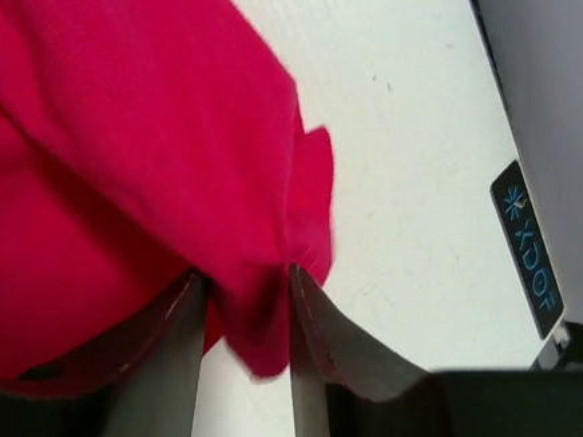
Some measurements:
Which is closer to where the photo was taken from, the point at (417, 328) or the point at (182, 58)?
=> point at (182, 58)
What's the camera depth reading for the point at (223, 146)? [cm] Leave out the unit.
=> 15.7
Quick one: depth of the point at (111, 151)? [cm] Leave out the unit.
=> 13.4
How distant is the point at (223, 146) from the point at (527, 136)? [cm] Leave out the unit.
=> 24.4
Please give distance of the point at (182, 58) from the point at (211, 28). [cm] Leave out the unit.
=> 1.5
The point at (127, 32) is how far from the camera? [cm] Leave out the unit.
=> 14.2
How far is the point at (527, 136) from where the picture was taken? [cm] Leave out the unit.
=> 33.3
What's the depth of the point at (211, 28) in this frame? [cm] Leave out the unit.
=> 16.2
